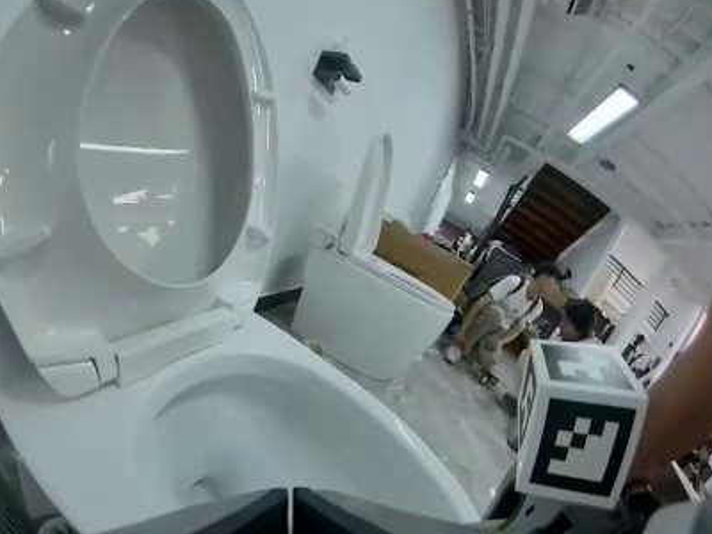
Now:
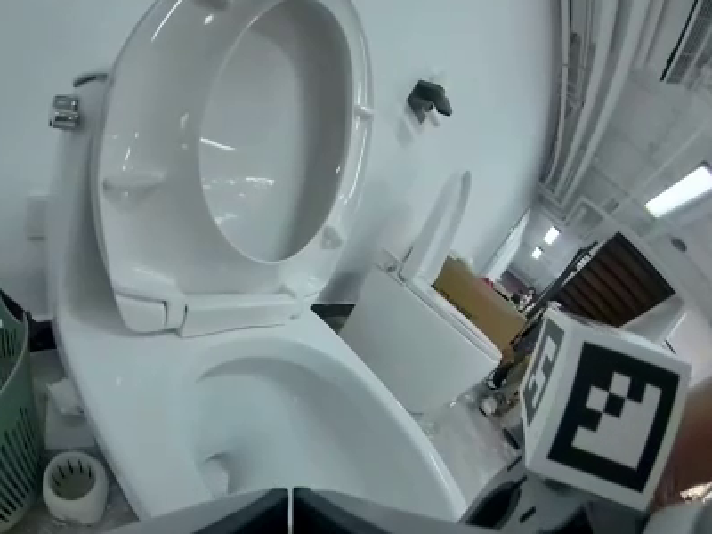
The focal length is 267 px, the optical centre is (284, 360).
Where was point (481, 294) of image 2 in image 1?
[423, 250]
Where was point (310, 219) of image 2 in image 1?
[228, 224]
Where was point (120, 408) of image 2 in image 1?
[76, 485]
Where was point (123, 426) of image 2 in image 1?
[85, 504]
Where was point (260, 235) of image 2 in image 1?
[179, 254]
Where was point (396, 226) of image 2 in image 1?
[325, 202]
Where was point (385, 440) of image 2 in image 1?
[356, 429]
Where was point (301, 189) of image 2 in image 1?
[213, 194]
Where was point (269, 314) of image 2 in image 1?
[209, 333]
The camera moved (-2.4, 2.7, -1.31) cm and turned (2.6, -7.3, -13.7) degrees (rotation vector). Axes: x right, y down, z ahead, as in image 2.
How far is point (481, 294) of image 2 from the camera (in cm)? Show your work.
Match in image 1: (423, 250)
Lens distortion: too large to triangulate
Depth by eye ≈ 132.1 cm
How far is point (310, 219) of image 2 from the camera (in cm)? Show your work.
Match in image 1: (228, 224)
Lens distortion: too large to triangulate
Depth by eye ≈ 34.5 cm
